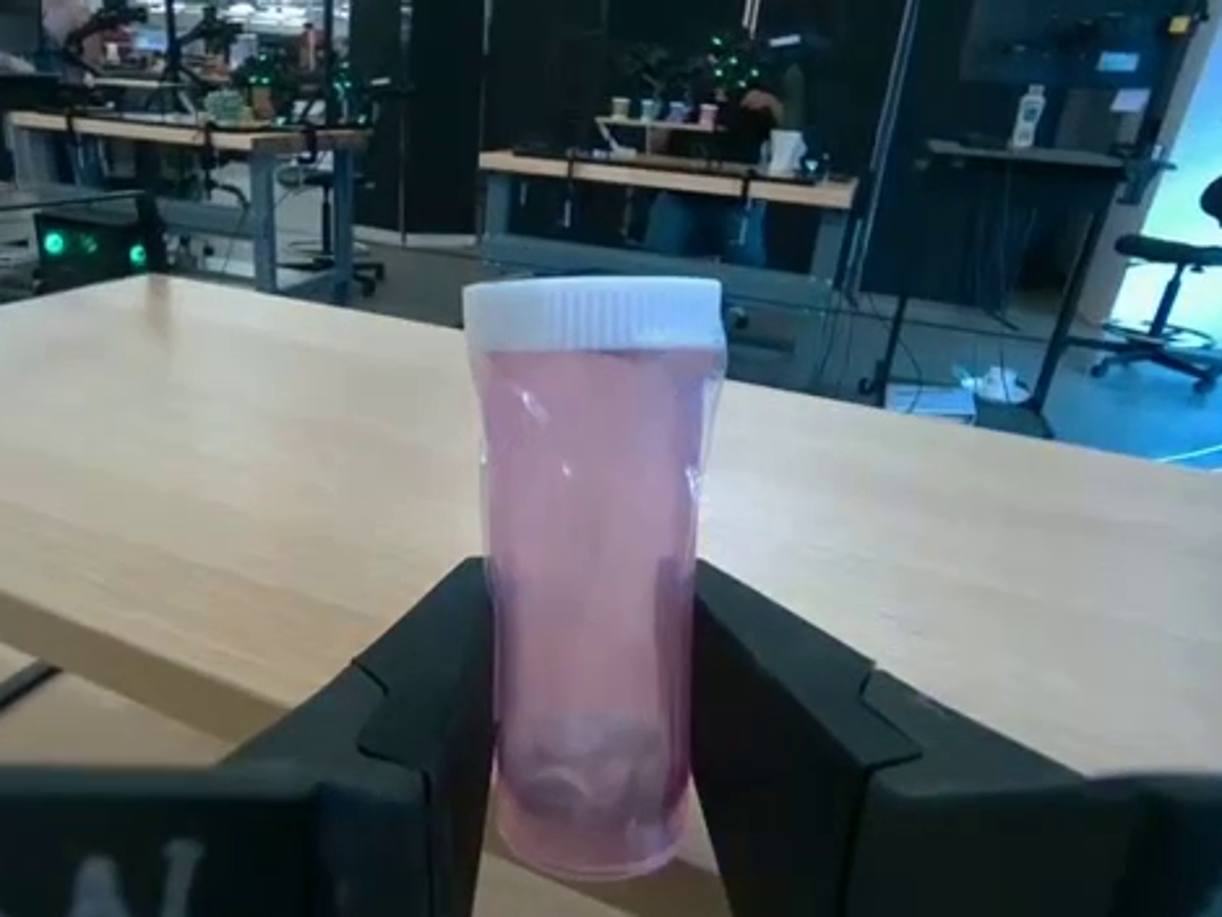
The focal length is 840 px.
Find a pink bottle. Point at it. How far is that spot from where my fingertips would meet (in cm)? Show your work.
Where the fingertips would meet: pixel (581, 604), depth ~ 10.9 cm
Pink bottle: pixel (595, 587), depth ~ 8.4 cm
Forward = object depth - fingertip depth = 8.4 - 10.9 = -2.5 cm
Right of the fingertips ~ -0.1 cm
Down from the fingertips ~ -0.6 cm
Distance = sqrt(forward**2 + right**2 + down**2) = sqrt((-2.5)**2 + (-0.1)**2 + (-0.6)**2) = 2.6 cm
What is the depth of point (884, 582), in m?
0.161
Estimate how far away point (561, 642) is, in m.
0.085
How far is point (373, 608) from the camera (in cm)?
14.2
